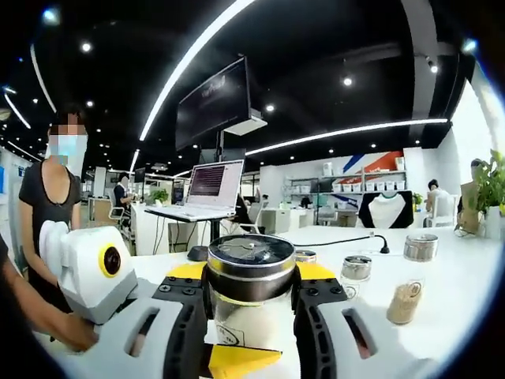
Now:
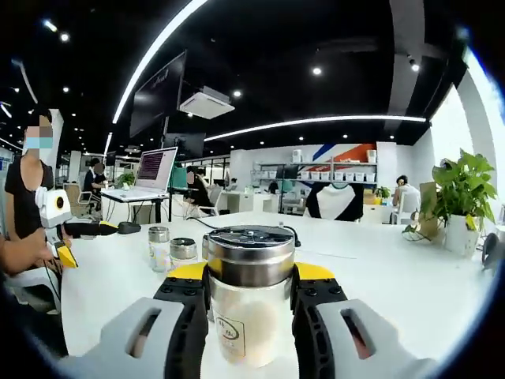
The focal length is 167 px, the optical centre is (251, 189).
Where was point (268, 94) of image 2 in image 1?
[298, 108]
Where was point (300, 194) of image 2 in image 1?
[334, 208]
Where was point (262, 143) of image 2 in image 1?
[292, 158]
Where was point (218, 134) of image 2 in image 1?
[248, 151]
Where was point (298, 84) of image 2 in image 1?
[327, 95]
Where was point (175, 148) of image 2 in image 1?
[240, 161]
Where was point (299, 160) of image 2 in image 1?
[330, 173]
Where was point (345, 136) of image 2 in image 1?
[373, 145]
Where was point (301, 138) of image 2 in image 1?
[330, 151]
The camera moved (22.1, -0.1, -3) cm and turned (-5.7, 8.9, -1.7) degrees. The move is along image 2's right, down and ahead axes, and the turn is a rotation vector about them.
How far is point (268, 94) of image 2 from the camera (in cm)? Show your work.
In image 1: (298, 108)
Lens distortion: too large to triangulate
Estimated depth ~ 318.2 cm
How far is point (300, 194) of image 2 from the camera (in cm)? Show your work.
In image 1: (334, 208)
Lens distortion: too large to triangulate
Estimated depth ~ 481.1 cm
